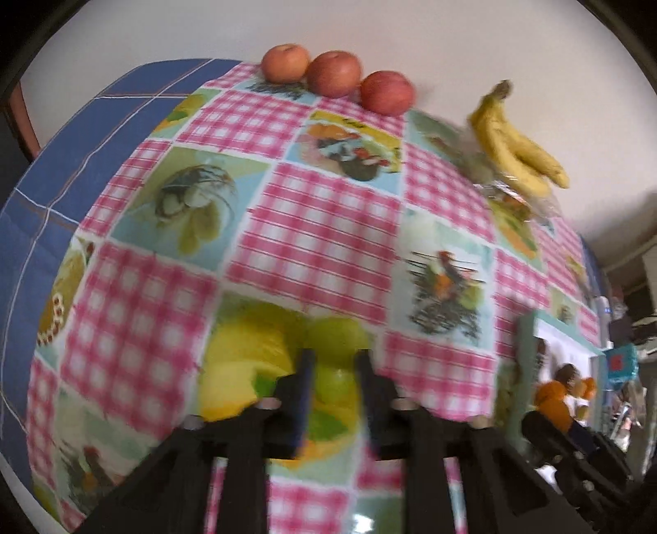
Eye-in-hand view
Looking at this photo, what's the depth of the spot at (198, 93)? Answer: 8.9 inches
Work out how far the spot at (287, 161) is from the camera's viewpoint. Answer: 8.5 inches
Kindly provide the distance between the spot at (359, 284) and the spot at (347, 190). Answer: 3.6 inches
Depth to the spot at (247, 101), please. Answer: 9.3 inches
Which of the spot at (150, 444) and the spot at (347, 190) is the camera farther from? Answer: The spot at (347, 190)
